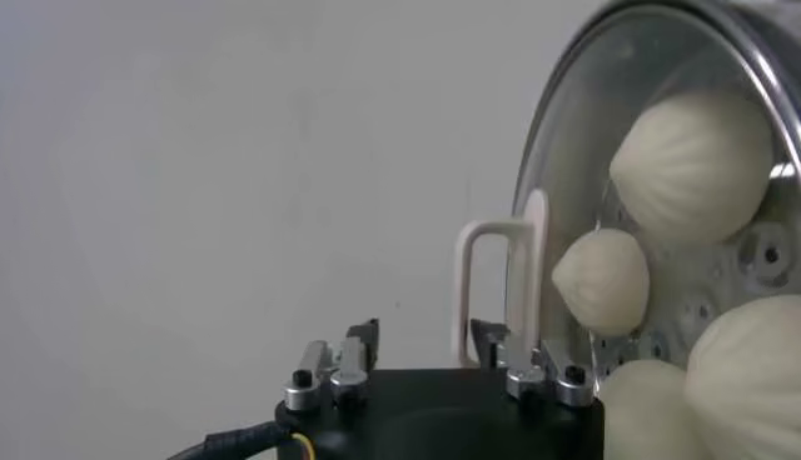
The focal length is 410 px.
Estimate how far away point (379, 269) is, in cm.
53.6
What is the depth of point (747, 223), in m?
0.199
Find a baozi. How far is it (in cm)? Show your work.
Pixel: (691, 163)
Edges: (662, 240), (720, 95)
Span in the image = sqrt((720 - 662)^2 + (240 - 95)^2) = 156 px
True span: about 7.5 cm
Distance from the camera = focal length * true span / span in the image = 410 * 7.5 / 156 = 19.7 cm
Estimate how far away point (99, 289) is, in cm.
54.6
